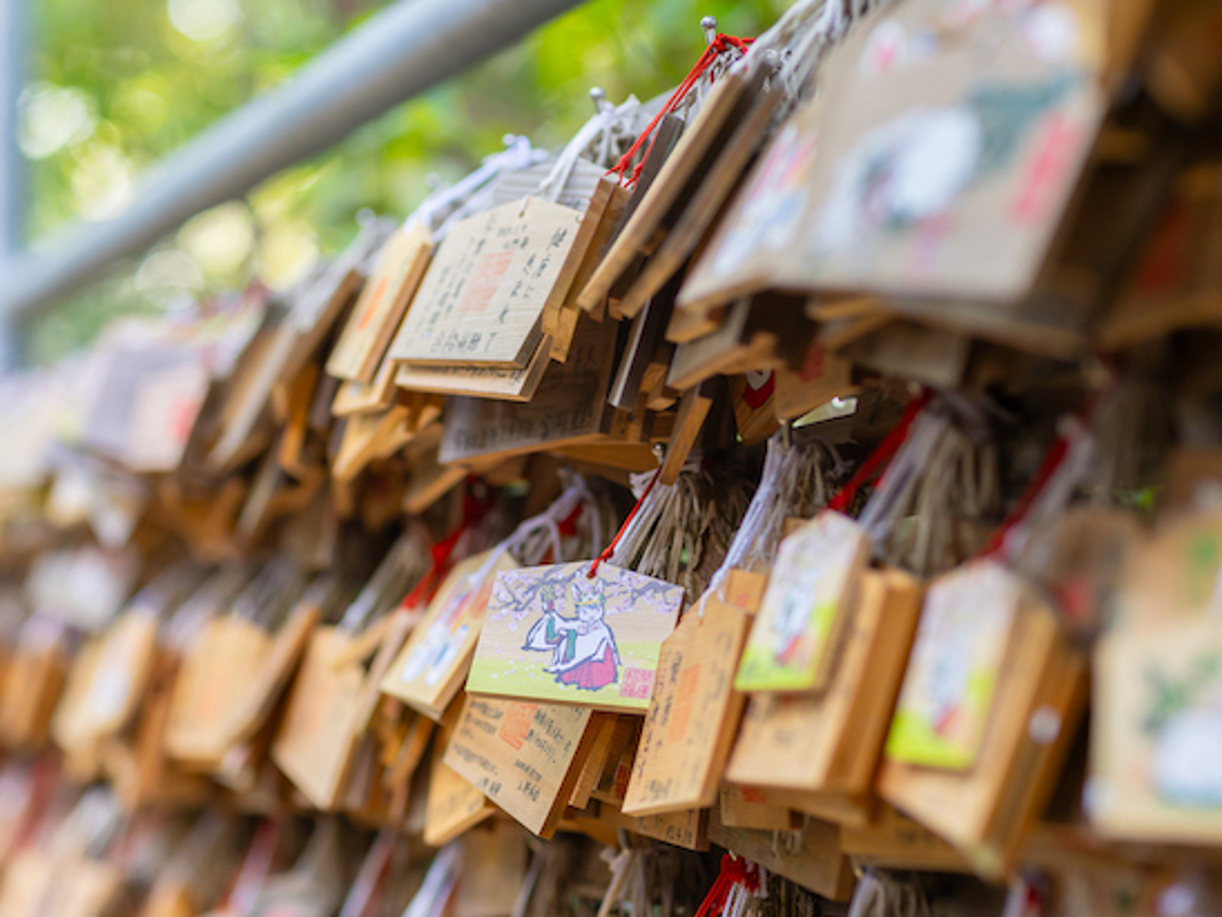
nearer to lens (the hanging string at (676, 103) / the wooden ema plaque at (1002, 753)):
The wooden ema plaque
